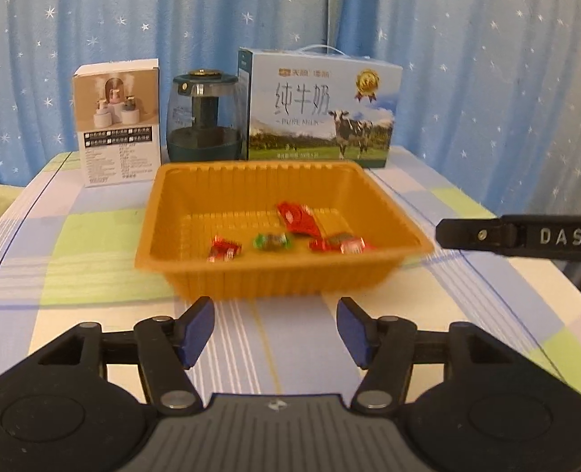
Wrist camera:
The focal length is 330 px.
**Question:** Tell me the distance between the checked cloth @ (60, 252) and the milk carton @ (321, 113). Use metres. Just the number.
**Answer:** 0.441

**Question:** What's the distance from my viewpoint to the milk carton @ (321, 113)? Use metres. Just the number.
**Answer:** 0.526

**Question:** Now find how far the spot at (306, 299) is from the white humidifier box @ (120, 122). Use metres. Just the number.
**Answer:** 0.367

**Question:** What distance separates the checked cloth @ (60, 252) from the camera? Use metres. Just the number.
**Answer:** 0.332

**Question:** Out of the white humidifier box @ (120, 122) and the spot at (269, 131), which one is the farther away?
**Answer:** spot at (269, 131)

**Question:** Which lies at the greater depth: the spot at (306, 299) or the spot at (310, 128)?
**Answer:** spot at (310, 128)

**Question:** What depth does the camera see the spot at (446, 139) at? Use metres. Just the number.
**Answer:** 0.795

